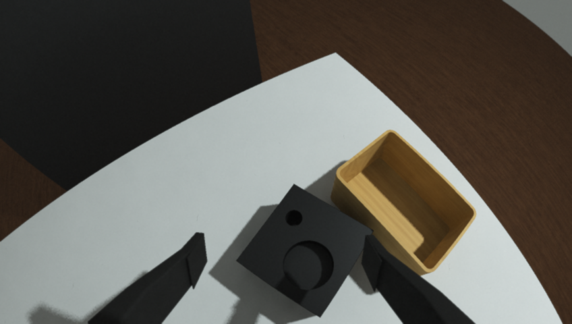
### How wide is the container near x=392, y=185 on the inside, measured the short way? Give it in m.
0.07

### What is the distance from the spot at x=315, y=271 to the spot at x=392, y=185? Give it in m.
0.11

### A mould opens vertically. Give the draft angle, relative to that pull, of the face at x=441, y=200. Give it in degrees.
0

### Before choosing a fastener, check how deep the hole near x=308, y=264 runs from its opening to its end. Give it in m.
0.01

